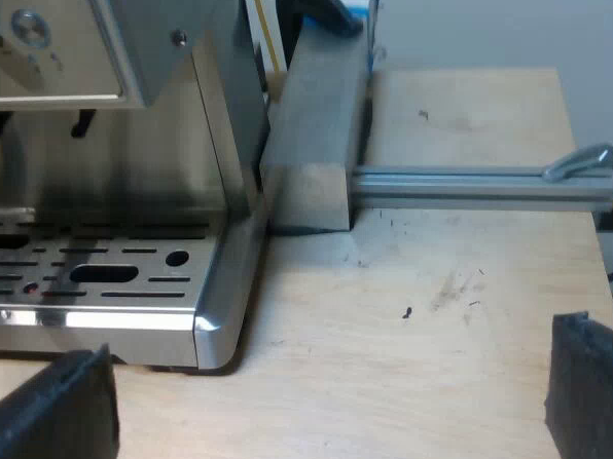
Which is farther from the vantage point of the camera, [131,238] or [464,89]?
[464,89]

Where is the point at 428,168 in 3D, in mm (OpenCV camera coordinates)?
(118, -59, 608)

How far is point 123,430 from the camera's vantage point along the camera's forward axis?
45.8 cm

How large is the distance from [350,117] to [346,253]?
0.417 ft

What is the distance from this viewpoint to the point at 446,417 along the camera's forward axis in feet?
1.44

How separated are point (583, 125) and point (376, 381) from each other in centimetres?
80.4

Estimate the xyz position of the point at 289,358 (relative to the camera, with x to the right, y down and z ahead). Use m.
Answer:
(-0.013, 0.101, 0.489)

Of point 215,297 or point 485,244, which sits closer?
point 215,297

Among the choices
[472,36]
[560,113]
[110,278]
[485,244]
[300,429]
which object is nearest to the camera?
[300,429]

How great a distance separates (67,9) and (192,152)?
191 millimetres

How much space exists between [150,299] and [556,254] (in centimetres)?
34.1

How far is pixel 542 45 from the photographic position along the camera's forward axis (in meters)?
1.01

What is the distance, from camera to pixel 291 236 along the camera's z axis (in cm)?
59.4

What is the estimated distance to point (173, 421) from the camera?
460 millimetres

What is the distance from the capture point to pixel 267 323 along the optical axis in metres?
0.52

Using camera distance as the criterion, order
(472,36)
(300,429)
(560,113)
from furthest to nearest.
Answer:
(472,36) > (560,113) > (300,429)

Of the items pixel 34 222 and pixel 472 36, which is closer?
pixel 34 222

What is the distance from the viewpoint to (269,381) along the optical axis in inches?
18.75

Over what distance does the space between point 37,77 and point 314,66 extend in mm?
352

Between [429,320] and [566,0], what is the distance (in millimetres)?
691

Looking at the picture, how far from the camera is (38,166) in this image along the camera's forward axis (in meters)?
0.55

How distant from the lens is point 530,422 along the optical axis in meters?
0.43

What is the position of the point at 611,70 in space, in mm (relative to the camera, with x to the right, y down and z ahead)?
(490, -256, 1015)
